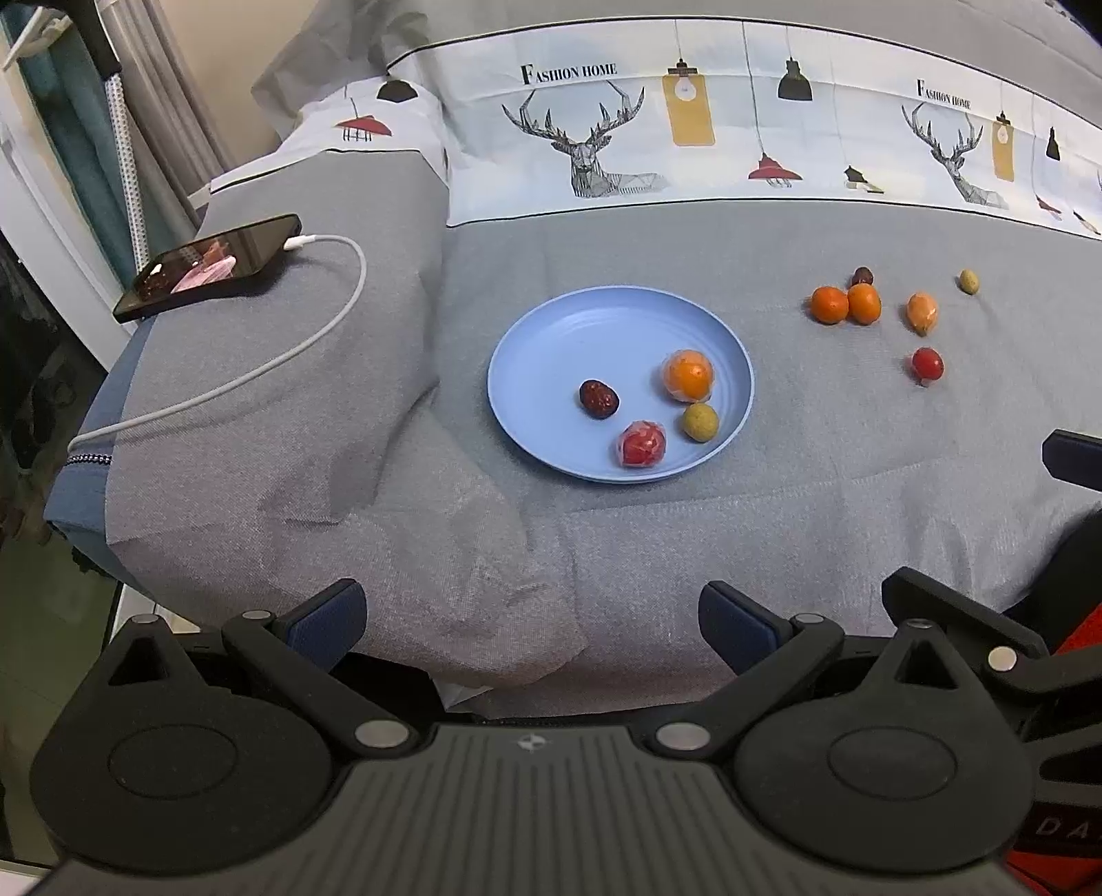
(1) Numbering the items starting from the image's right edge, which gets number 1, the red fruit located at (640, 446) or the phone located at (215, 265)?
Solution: the red fruit
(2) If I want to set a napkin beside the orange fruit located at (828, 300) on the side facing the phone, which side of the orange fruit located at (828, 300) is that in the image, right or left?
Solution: left
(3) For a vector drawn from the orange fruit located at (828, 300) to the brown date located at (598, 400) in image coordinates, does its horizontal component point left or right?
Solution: left
